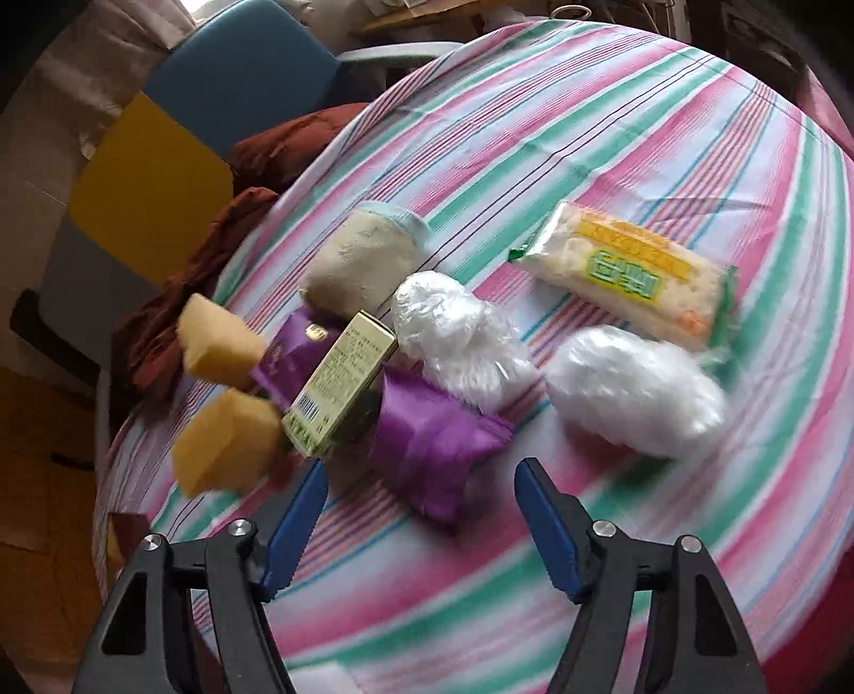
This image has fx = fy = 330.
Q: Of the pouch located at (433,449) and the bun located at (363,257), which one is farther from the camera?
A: bun
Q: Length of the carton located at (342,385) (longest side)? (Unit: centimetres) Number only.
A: 7.4
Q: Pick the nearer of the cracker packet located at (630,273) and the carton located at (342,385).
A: cracker packet
